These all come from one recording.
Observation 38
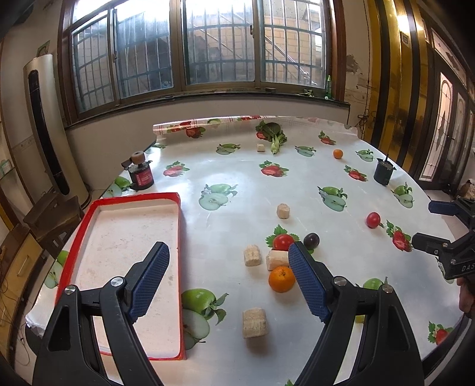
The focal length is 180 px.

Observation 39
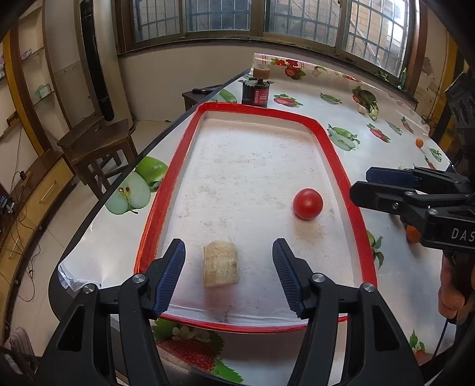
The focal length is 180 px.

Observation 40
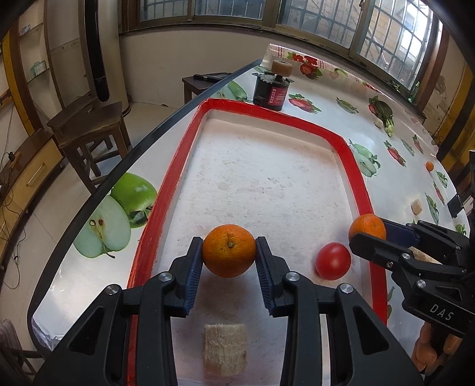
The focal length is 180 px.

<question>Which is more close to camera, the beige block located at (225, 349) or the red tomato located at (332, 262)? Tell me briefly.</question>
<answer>It's the beige block.</answer>
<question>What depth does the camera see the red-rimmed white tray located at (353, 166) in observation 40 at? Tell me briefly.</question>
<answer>I'd say 0.197 m.</answer>
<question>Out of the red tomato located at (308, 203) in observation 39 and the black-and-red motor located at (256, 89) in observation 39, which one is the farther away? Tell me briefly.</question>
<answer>The black-and-red motor is farther.</answer>
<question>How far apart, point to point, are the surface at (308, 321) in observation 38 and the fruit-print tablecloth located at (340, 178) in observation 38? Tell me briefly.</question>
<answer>roughly 0.394 m</answer>
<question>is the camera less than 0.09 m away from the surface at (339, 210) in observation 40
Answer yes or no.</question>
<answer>No</answer>
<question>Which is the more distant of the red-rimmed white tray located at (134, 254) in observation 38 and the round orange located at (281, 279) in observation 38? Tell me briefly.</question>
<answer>Looks like the red-rimmed white tray.</answer>
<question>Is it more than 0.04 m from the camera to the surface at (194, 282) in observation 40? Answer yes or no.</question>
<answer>Yes</answer>
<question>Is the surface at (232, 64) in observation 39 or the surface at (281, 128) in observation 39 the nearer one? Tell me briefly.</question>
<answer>The surface at (281, 128) in observation 39 is nearer the lens.</answer>
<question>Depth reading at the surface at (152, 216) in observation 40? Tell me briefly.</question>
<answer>Around 0.119 m.</answer>
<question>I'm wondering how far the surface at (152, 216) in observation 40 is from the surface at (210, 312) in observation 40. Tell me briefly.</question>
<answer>Roughly 0.081 m in a straight line.</answer>
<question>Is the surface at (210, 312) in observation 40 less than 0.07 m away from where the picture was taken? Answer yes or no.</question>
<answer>No</answer>
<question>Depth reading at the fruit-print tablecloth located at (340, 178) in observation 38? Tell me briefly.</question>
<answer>Looks like 0.438 m.</answer>
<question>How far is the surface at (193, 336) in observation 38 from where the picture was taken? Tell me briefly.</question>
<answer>0.172 m or so.</answer>
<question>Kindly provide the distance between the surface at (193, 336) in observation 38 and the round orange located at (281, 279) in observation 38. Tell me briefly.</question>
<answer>It's about 0.135 m.</answer>
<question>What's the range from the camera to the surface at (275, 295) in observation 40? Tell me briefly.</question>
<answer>Close to 0.070 m.</answer>
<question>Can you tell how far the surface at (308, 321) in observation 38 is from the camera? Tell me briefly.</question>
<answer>Somewhere near 0.177 m.</answer>
